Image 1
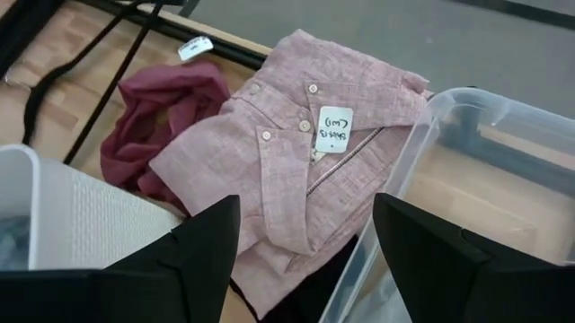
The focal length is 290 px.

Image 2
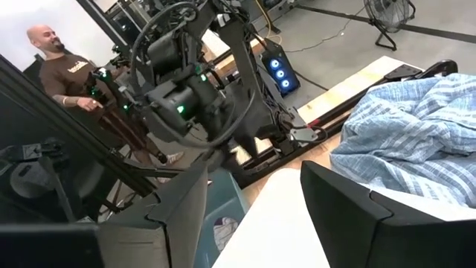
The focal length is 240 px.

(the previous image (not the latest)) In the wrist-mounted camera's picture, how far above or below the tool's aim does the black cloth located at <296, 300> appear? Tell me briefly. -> Looks like 19.6 cm down.
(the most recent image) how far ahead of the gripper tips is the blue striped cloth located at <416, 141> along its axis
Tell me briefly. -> About 28.4 cm along the axis.
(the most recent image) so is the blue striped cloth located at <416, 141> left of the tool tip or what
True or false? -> false
